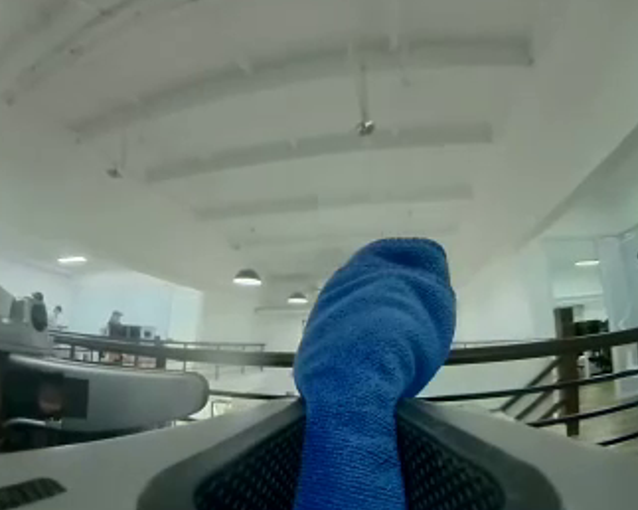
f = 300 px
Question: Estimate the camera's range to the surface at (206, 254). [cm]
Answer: 589.8 centimetres

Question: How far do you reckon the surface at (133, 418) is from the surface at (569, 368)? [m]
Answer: 3.312 metres

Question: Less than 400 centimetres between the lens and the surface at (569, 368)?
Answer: yes

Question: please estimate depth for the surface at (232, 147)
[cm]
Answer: 394.5 centimetres

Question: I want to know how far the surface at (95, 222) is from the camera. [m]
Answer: 4.413 metres

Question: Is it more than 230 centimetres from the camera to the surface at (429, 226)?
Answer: yes

